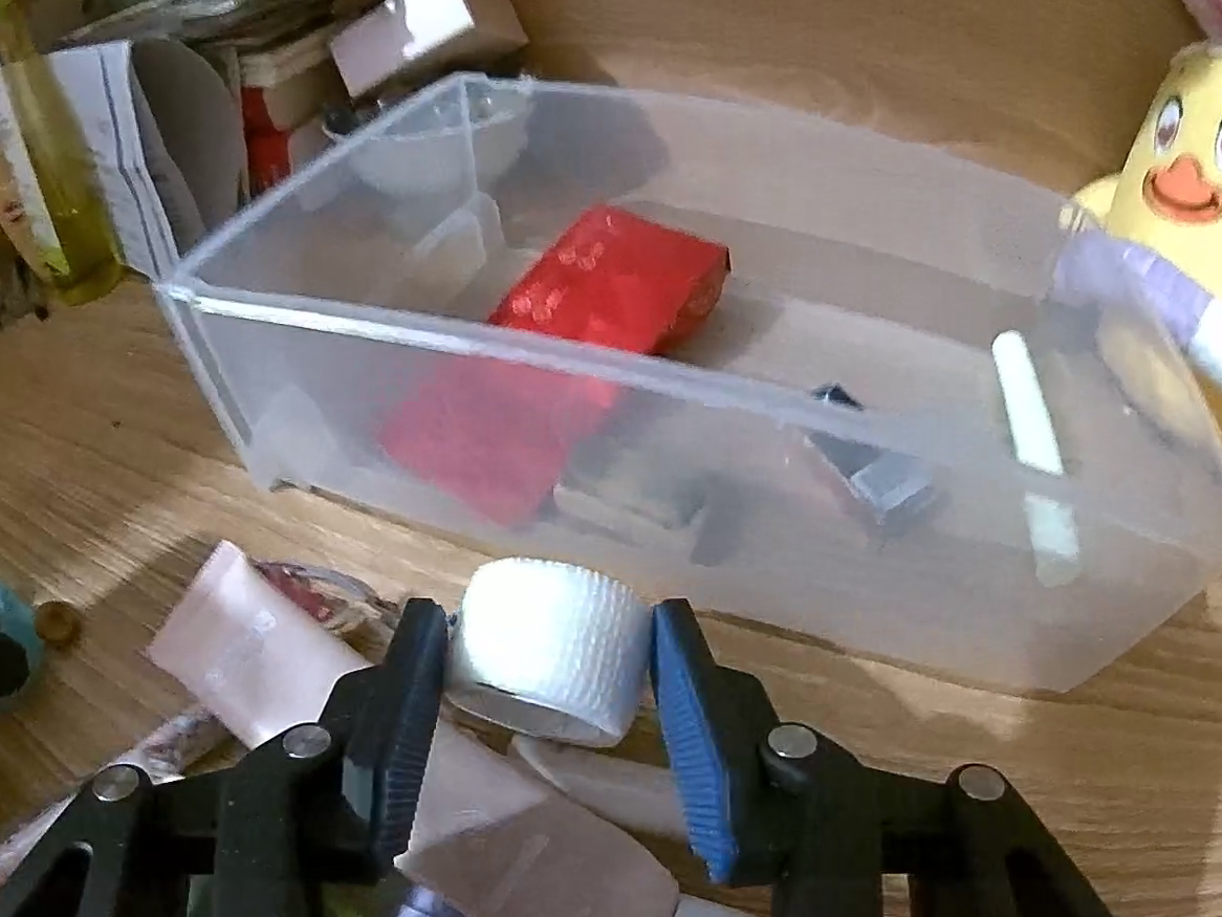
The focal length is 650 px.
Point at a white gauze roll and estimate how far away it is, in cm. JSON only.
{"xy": [550, 646], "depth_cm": 10.3}
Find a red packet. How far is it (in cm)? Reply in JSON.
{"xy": [492, 433], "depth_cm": 13.3}
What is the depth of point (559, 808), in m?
0.11
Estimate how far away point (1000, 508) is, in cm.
9.3
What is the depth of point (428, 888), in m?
0.10
